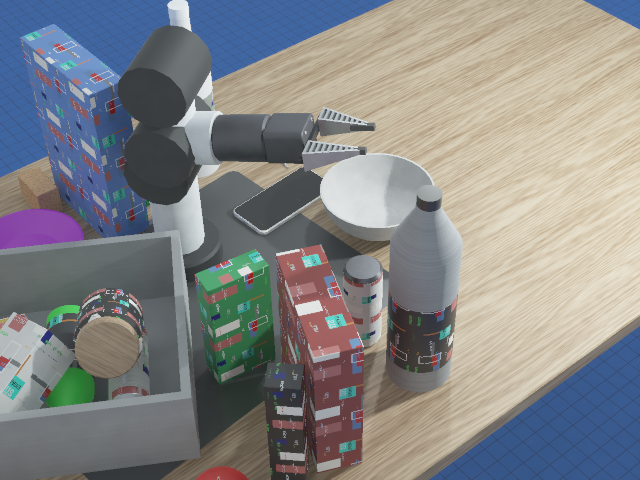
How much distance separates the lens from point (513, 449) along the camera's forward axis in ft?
7.67

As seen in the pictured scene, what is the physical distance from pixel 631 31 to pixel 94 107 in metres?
1.11

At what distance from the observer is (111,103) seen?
4.843ft

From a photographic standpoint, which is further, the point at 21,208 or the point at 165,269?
the point at 21,208

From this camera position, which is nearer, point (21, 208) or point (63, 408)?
point (63, 408)

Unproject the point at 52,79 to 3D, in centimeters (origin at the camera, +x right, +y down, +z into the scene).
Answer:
(-37.6, -22.6, 152.5)

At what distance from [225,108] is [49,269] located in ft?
1.75

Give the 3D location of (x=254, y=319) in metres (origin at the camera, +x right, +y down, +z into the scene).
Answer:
(-0.085, 0.104, 1.413)

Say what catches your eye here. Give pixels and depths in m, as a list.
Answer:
- box (236, 315): 1.389 m

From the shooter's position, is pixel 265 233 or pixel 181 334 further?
pixel 265 233

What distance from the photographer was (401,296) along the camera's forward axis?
1.33m

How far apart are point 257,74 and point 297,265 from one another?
30.15 inches

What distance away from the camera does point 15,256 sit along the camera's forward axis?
4.860 feet

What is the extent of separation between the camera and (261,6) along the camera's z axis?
3.69 m

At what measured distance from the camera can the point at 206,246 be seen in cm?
160.5

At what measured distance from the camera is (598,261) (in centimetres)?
161.7

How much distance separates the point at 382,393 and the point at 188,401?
28.3 cm

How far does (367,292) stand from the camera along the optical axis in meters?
1.42
